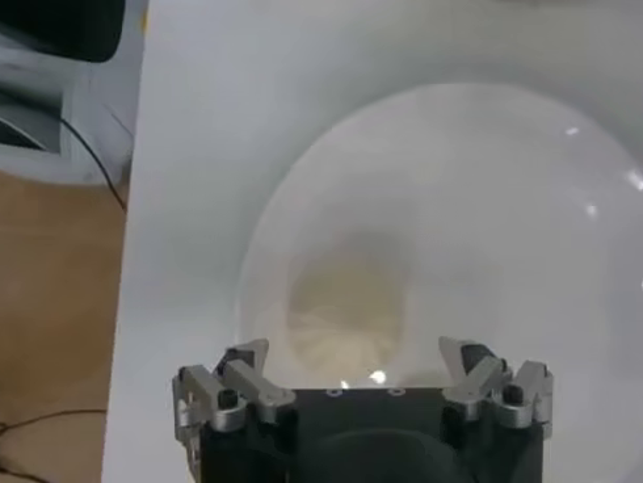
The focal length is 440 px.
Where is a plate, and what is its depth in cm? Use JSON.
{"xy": [503, 236], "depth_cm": 30.6}
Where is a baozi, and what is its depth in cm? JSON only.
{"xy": [345, 307], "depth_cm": 29.0}
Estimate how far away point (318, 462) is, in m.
0.125
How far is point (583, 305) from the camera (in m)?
0.313
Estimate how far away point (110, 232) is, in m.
1.046
